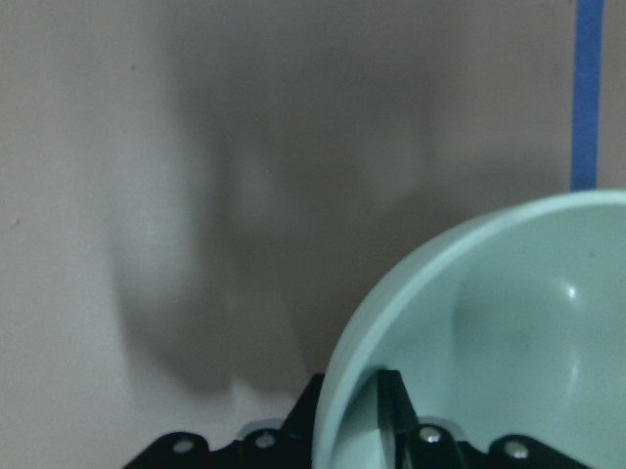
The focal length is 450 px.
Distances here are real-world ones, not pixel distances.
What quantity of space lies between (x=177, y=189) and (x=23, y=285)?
0.181 feet

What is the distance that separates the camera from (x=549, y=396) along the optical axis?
156mm

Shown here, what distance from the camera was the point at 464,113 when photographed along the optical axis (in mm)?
150

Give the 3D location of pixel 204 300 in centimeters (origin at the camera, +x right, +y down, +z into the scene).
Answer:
(-3.6, 2.1, 14.7)

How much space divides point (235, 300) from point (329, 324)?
33mm

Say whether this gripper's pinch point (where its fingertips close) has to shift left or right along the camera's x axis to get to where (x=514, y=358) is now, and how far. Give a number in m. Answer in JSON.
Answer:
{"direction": "right", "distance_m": 0.056}

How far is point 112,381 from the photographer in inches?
5.79

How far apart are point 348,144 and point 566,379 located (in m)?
0.11

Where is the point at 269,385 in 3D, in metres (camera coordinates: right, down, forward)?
(-0.016, 0.051, 0.155)

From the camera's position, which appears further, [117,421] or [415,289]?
[117,421]

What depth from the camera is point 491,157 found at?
0.504 feet

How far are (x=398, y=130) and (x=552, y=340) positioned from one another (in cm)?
8.9

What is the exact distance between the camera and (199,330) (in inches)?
5.84

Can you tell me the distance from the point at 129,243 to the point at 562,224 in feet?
0.42

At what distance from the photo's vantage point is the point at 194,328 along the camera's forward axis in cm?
14.8

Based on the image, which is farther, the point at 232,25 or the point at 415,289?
the point at 232,25

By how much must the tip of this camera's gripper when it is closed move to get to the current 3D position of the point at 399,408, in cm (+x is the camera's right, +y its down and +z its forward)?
(1.1, -0.8, -3.2)

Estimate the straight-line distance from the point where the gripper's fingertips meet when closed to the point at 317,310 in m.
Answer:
0.04

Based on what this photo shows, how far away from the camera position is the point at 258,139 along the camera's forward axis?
14.1cm

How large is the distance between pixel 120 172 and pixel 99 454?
94 mm

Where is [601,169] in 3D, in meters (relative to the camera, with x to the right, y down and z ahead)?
(0.101, -0.024, 0.161)

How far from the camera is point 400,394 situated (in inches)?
5.41

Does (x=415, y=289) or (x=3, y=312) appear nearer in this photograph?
(x=415, y=289)

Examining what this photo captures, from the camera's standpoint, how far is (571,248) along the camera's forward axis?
0.14 metres
